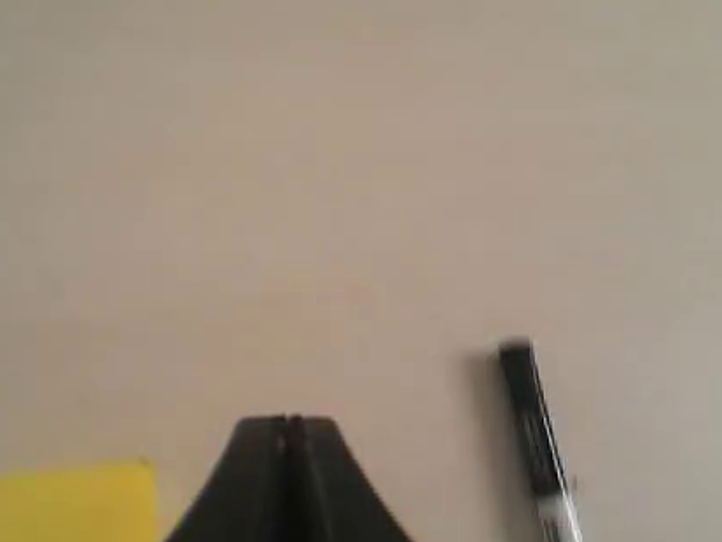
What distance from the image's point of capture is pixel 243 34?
0.498 metres

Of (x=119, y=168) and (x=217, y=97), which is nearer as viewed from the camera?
(x=119, y=168)

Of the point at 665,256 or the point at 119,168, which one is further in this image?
the point at 665,256

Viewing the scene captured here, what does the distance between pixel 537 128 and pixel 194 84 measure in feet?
0.654

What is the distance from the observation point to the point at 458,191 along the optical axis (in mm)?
474

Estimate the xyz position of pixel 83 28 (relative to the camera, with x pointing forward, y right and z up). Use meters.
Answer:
(0.471, -0.156, 0.136)

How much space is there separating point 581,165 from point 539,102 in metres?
0.048

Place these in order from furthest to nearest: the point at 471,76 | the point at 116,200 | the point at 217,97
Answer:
the point at 471,76 > the point at 217,97 > the point at 116,200

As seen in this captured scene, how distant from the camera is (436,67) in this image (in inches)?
20.44

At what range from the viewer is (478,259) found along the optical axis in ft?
1.488

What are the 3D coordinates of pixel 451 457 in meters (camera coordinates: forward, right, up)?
(0.396, 0.041, -0.084)

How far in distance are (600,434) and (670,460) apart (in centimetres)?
3.4

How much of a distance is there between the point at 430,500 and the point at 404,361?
0.066 m

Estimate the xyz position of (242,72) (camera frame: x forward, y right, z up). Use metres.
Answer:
(0.483, -0.067, 0.113)

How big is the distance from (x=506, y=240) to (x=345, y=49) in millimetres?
151

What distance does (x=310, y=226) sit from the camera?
44.0 centimetres

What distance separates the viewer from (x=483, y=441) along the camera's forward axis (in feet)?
1.324

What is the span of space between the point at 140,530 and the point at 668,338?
28.8 centimetres

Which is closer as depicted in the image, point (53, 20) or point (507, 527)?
point (507, 527)

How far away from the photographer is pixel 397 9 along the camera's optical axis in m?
0.538

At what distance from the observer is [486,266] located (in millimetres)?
453

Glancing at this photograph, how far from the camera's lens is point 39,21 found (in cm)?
46.7

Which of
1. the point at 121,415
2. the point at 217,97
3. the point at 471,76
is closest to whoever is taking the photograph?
the point at 121,415
